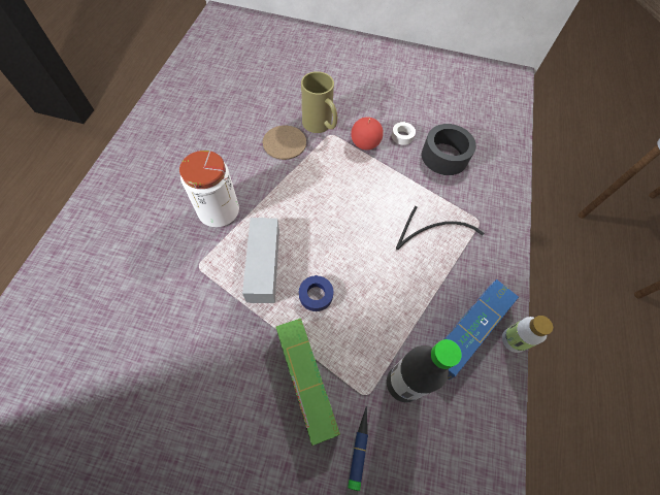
Question: Does the box near x=307, y=383 lie farther from the camera than the bottle near x=423, y=370? Answer yes or no.
Answer: yes

Question: Depth estimate for the spot at x=403, y=399, please. Tell me briefly.
Answer: Estimated at 603 millimeters.

Question: distance from the box near x=307, y=383 to the spot at x=566, y=58? Tell me briefly.
Answer: 2429 millimeters or so.

Question: Tell me: the spot at x=466, y=357 or the spot at x=188, y=104, which is nearer the camera? Answer in a sentence.
Answer: The spot at x=466, y=357 is nearer.

Question: Could you estimate how far the spot at x=492, y=354 is from the camera? Tell me briefly.
Answer: 669 millimeters from the camera.

Question: Depth estimate for the spot at x=317, y=333, please. Answer in a sentence.
Answer: The depth is 670 millimeters.

Question: How much distance lies between the bottle near x=423, y=370 and the spot at x=528, y=274, point to point? Tell me briefly.
Answer: 386 millimeters

Question: camera to the spot at x=528, y=274 distance pls
Tell me briefly.
Answer: Around 743 millimeters.

